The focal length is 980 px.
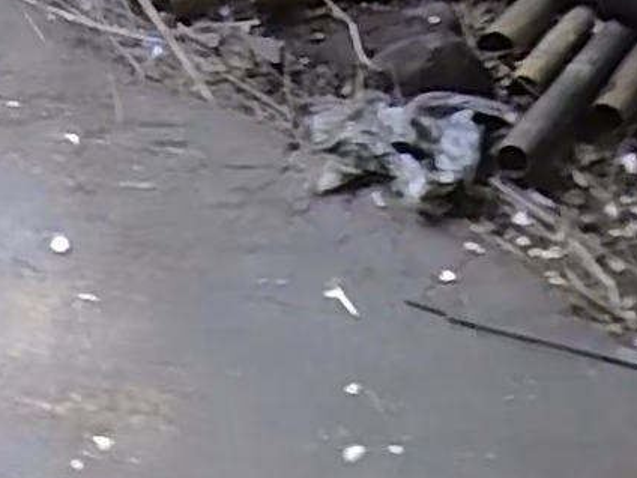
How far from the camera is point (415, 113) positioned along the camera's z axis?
166.2 cm

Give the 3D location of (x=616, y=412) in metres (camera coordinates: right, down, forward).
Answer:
(0.382, 0.223, 1.290)

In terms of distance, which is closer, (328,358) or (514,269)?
(328,358)

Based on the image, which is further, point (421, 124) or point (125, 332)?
point (421, 124)

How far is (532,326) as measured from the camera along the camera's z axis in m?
1.40

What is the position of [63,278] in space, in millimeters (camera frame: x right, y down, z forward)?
(-364, 57, 1388)

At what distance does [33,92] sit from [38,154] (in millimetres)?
140

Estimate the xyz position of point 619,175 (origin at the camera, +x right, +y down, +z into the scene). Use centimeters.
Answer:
(50.0, -10.7, 166.6)

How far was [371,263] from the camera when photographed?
4.715ft

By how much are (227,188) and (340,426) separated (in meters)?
0.46

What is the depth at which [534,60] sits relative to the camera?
5.714 ft

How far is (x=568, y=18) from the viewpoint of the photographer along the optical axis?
5.967ft

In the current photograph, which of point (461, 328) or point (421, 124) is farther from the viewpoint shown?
point (421, 124)

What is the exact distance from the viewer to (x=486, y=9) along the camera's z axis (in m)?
1.92

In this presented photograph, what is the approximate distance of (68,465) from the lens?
3.893 ft

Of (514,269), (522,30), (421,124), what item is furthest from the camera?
(522,30)

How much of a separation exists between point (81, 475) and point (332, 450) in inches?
12.16

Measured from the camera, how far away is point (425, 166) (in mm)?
1576

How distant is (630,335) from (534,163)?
344 millimetres

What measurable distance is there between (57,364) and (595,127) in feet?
3.20

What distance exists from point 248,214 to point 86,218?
24.7cm

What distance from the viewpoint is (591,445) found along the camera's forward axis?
125.2 cm

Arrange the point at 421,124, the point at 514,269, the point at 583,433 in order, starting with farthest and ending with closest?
the point at 421,124, the point at 514,269, the point at 583,433
